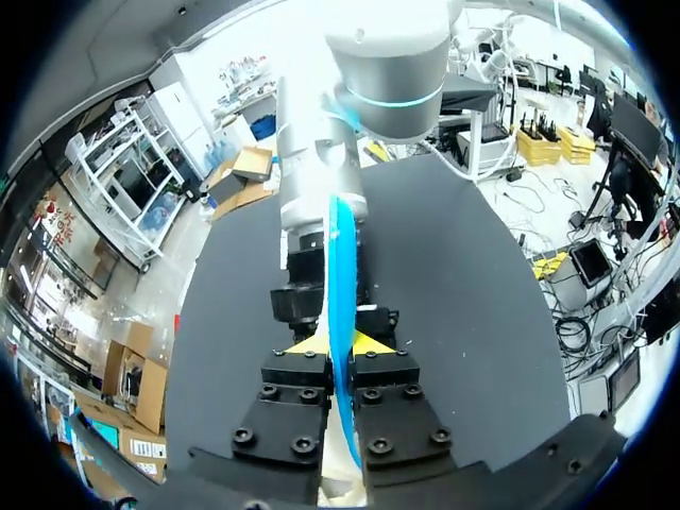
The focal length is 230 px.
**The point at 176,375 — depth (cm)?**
roughly 31.1 cm

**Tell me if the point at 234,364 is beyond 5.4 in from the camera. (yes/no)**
yes

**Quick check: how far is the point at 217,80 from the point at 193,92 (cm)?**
roughly 66.0 cm

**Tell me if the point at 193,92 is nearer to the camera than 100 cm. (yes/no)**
no

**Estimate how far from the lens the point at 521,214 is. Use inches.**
roughly 45.0 in

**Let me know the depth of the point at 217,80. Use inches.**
roughly 118.6 in

